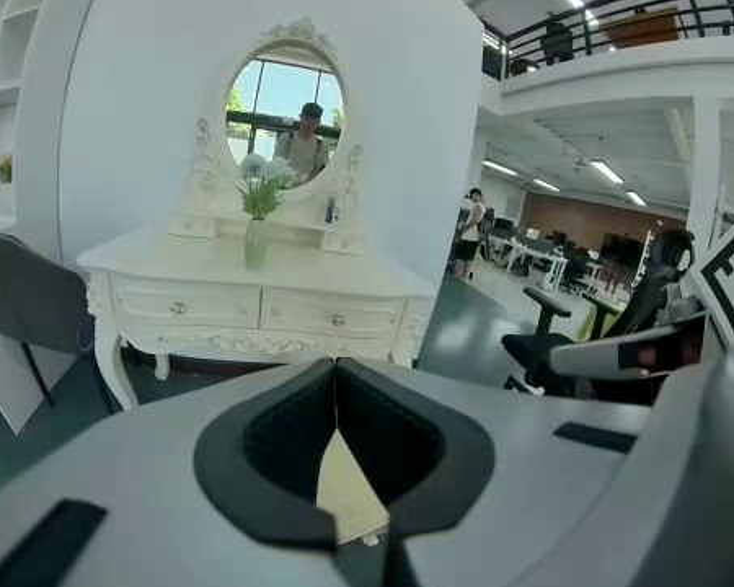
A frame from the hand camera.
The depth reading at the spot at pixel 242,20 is 46.9 cm.
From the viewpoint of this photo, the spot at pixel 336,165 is 83.3 cm away.
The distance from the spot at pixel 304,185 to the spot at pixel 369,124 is 36.0 cm.
